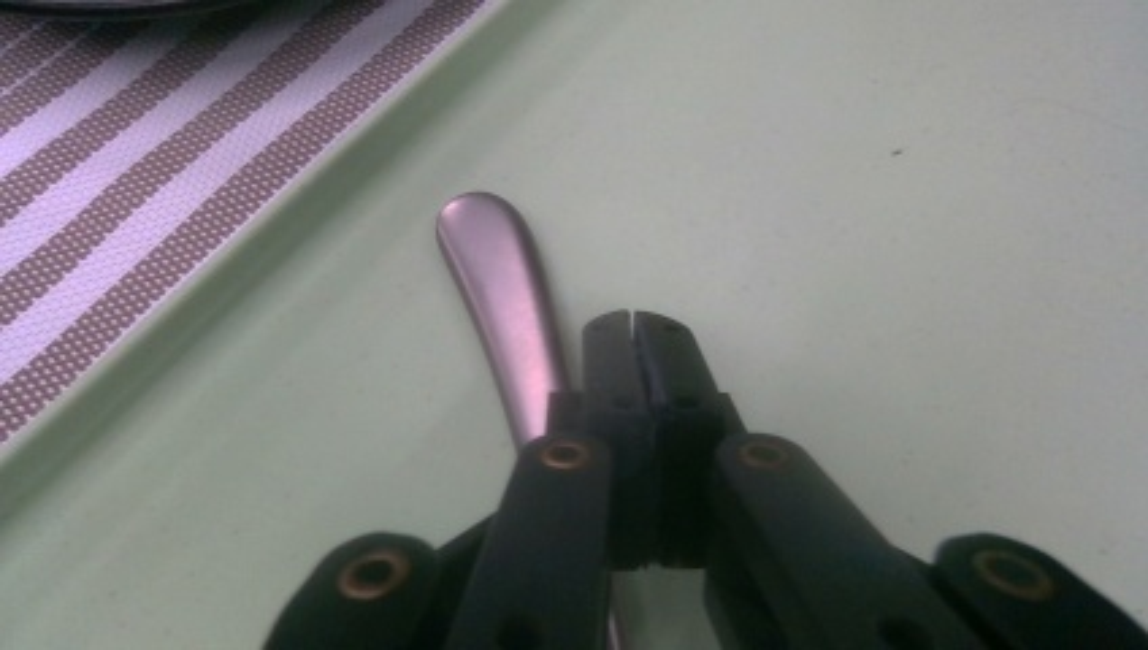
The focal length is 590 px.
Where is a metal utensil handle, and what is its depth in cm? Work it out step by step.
Location: (504, 301)
Edge pixels: (475, 327), (549, 299)
Span in the image = sqrt((549 - 475)**2 + (327 - 299)**2) = 79 px
True span ~ 1.6 cm
Distance = focal length * true span / span in the image = 590 * 1.6 / 79 = 11.9 cm
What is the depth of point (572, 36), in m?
0.15
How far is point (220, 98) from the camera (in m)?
0.15
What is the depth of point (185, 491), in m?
0.11
